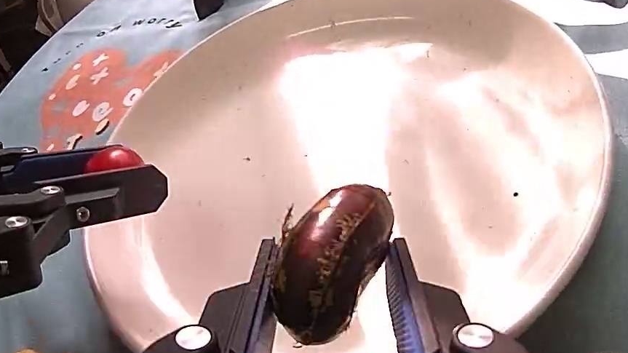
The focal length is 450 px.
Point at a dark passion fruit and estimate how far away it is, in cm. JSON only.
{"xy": [327, 257], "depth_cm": 9.3}
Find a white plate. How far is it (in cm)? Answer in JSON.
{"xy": [436, 93], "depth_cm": 23.2}
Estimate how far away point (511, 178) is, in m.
0.182
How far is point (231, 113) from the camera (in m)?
0.268
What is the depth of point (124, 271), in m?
0.183
